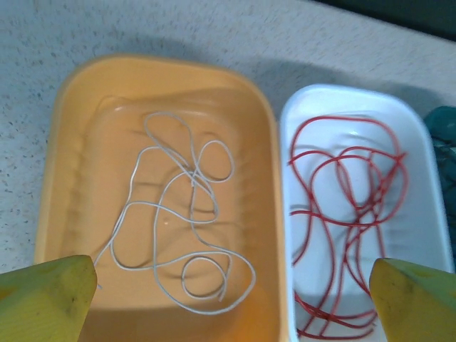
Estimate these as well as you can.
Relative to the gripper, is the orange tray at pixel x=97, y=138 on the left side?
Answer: yes
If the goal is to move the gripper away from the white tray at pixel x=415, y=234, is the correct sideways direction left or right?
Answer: left
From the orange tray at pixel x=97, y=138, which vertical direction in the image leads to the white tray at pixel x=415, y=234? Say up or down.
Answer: down
